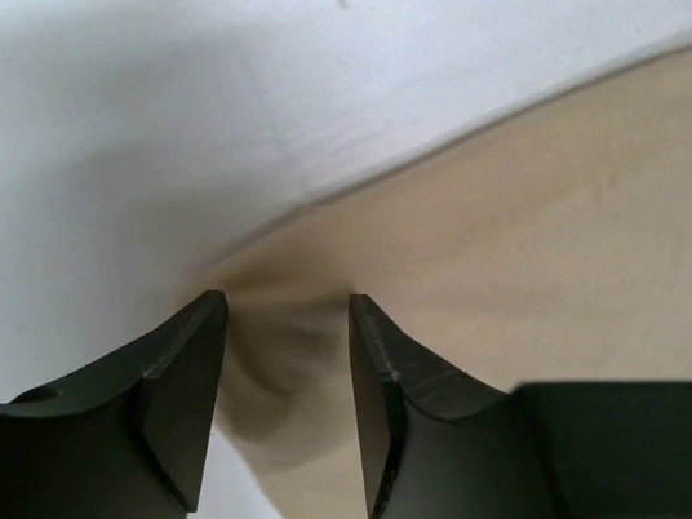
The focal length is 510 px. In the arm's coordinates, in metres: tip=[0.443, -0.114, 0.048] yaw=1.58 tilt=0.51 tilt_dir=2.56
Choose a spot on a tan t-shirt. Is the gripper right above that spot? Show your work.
Tan t-shirt: at (551, 248)
Where the gripper would land: (267, 269)
Offset right in the image ≈ 0.122 m
Offset up in the image ≈ -0.012 m (measured parallel to the ground, though from here the point appears above the landing spot)
Image right, in the arm's axes = (cos(yaw), sin(yaw)) = (cos(1.58), sin(1.58)) = (-0.009, 1.000)
Image up, in the arm's axes = (-sin(yaw), cos(yaw)) = (-1.000, -0.009)
Move = offset right × image right + offset up × image up = 0.122 × (-0.009, 1.000) + (-0.012) × (-1.000, -0.009) = (0.011, 0.122) m
Target = tip + move = (0.443, -0.114) + (0.011, 0.122) = (0.454, 0.008) m
Length of the move = √(0.011² + 0.122²) = 0.122 m
Lined up (within 0.02 m)? 0.122 ≥ 0.02, so no
